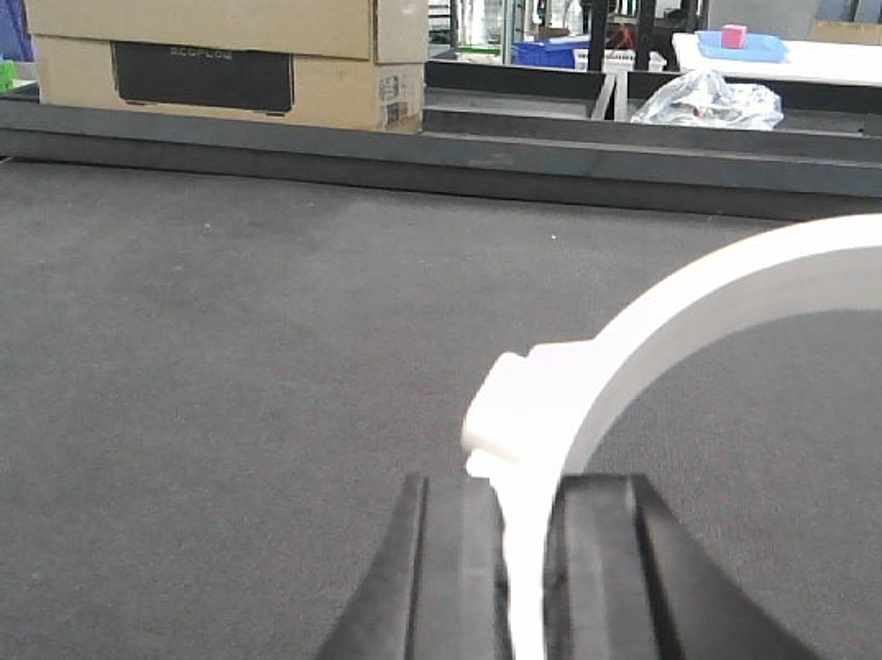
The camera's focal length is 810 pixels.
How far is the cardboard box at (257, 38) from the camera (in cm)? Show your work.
Actual size ≈ 50.9 cm
Opposite edges: (35, 38), (426, 38)
Size in pixels = 426 - 35 = 391 px
Distance from the camera = focal length · actual size / size in pixels = 810 · 50.9 / 391 = 105.4 cm
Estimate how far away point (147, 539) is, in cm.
50.8
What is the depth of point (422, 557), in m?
0.09
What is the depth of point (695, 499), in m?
0.56
